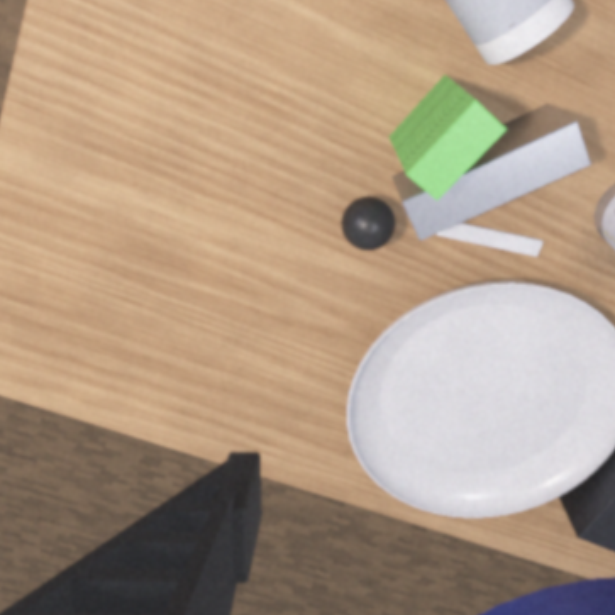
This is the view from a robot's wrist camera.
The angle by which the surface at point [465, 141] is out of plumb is 90°.
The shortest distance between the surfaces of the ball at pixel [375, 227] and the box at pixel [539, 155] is 9mm.
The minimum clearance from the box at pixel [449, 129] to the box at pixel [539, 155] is 4mm.
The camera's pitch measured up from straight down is 29°.
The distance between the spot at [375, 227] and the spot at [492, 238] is 103mm.
